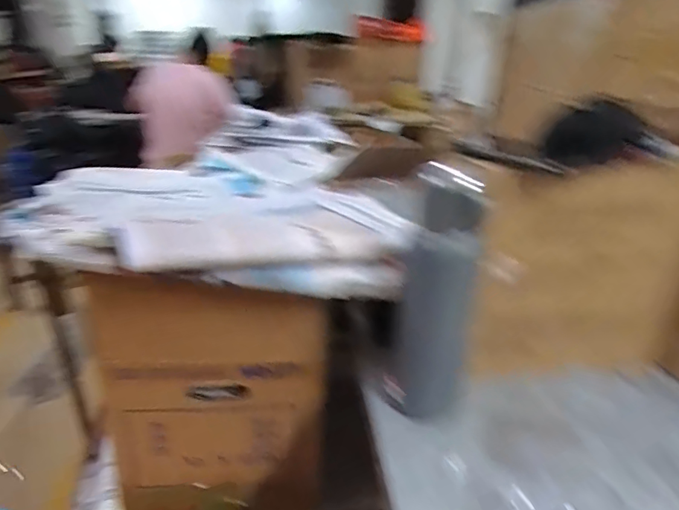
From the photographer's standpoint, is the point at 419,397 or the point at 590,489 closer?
the point at 590,489

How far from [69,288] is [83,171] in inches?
74.97

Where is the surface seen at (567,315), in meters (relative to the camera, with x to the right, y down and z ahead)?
(0.274, 0.073, 0.606)

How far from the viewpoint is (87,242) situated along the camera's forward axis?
1.644ft

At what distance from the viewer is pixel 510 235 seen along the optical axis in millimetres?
555

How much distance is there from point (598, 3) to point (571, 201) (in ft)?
1.622

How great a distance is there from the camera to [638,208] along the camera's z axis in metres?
0.558

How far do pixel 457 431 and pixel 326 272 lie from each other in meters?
0.222

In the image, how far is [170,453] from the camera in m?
0.715

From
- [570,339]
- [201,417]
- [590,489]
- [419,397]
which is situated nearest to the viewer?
[590,489]

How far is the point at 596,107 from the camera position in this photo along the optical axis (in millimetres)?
604

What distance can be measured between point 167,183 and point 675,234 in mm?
773

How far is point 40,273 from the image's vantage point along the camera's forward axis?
2.292m

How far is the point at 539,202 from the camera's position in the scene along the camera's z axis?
54.1 cm

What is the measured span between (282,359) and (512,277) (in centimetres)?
32.0

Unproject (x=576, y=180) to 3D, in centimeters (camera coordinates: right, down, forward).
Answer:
(25.4, -8.0, 53.9)

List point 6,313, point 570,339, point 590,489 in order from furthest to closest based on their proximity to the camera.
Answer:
point 6,313, point 570,339, point 590,489

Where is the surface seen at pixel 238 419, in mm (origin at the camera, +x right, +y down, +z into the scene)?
(-151, 243, 703)

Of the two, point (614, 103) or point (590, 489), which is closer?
point (590, 489)

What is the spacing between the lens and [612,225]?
56.6 cm

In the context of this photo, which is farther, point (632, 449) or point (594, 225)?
point (594, 225)

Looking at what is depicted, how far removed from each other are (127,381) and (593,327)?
2.017 ft

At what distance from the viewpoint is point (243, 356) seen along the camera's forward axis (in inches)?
26.17
